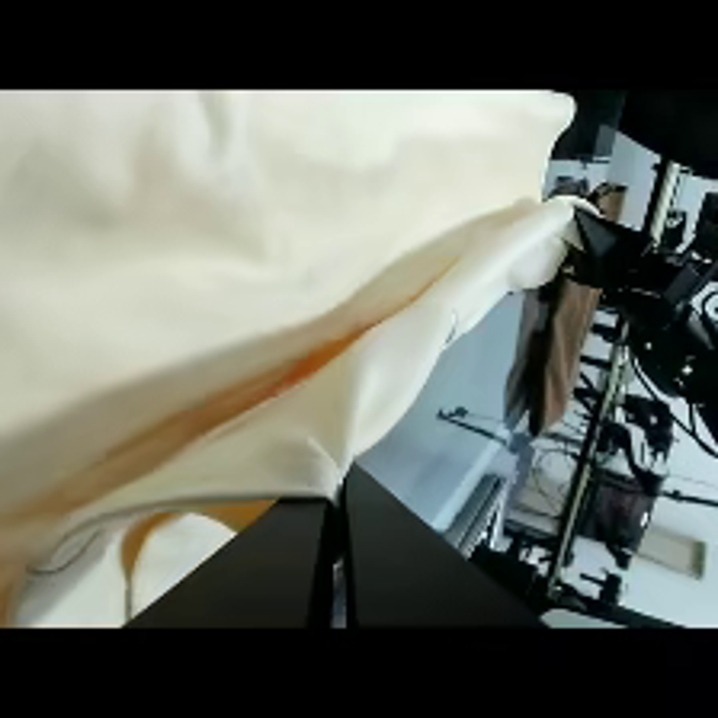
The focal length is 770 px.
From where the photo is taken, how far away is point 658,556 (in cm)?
464.9

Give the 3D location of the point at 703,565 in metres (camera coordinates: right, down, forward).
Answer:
(2.200, 1.167, 4.586)

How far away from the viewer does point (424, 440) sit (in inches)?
25.54

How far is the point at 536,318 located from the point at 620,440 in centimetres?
200.7

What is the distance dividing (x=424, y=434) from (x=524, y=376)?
366mm

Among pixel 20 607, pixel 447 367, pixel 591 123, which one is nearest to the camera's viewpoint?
pixel 20 607

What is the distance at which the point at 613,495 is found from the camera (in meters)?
3.055

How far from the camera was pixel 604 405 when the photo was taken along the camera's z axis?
2.748 meters

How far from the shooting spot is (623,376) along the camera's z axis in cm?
285.9

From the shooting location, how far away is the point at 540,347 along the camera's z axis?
99.3 centimetres

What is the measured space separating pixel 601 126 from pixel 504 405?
37.0 cm

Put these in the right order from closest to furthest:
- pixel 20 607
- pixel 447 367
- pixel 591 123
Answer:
pixel 20 607
pixel 447 367
pixel 591 123

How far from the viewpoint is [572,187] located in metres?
0.895

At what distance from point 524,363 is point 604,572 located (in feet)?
8.416

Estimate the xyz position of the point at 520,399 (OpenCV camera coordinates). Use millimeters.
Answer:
(240, 37, 992)

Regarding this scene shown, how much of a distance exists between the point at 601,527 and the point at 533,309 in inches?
100.09

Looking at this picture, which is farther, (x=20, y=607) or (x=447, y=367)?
(x=447, y=367)

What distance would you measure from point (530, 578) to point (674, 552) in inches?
172.25

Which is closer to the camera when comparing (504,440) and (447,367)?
(447,367)

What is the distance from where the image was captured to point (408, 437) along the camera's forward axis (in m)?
0.605

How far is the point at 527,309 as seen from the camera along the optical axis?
0.865 metres

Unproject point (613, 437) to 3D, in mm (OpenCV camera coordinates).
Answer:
(1005, 242, 2769)
